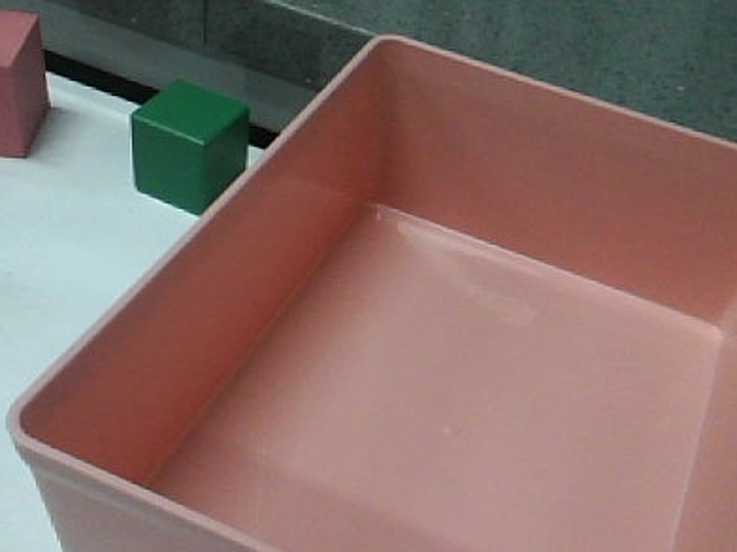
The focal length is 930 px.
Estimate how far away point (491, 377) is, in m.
0.468
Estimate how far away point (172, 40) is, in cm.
55.7
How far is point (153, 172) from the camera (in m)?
0.527
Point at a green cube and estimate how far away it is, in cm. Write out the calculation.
Location: (189, 132)
Edges: (166, 200), (207, 89)
Apparent size = sqrt((207 - 166)**2 + (200 - 89)**2) = 118 px
Real size ~ 6.6 cm
Depth = focal length * real size / apparent size = 930 * 6.6 / 118 = 52.0 cm
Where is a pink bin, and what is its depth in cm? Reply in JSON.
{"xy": [477, 349], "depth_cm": 48.2}
